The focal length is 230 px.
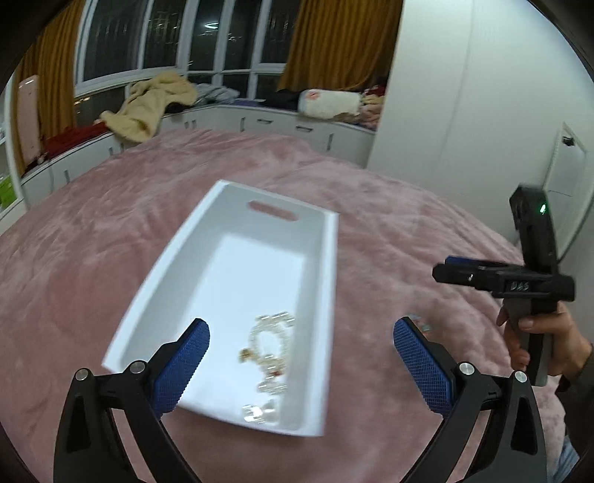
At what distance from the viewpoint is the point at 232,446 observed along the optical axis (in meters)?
0.172

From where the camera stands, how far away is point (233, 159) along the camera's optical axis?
54.8cm

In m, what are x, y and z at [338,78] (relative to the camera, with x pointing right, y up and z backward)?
(0.354, 1.611, -1.590)

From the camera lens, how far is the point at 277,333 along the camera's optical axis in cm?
28.7

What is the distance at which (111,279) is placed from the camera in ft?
0.842

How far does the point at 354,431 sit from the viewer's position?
7.92 inches

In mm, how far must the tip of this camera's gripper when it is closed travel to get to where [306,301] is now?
154

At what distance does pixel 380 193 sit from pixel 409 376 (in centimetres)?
53.1

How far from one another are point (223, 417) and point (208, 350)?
0.419ft

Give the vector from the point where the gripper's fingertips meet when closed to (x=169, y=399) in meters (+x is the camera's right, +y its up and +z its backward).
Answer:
(-0.050, -0.021, 0.066)

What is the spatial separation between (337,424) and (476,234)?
0.660 metres

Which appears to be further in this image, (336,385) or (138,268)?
(138,268)

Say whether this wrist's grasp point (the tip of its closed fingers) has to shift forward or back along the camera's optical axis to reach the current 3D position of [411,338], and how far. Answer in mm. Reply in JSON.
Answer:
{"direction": "back", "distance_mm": 36}

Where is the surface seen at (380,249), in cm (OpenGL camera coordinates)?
(16.4, 1.3, -44.3)

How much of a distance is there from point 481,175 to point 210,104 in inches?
86.17

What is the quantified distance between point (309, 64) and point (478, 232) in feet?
6.384

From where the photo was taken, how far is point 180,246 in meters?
0.222

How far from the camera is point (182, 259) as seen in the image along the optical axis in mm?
237

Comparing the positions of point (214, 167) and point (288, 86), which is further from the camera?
point (288, 86)

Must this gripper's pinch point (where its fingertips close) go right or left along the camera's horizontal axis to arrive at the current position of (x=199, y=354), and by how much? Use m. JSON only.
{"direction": "left", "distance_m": 0.049}

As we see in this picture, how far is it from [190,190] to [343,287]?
0.359 metres

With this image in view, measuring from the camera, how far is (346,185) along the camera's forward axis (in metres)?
0.634

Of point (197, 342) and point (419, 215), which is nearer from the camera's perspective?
point (197, 342)

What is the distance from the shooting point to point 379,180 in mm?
723

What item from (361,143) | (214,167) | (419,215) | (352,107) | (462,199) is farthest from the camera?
(361,143)

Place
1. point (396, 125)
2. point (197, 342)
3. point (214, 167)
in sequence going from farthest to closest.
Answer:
point (396, 125)
point (214, 167)
point (197, 342)

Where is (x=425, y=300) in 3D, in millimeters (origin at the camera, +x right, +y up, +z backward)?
(225, -79, -360)
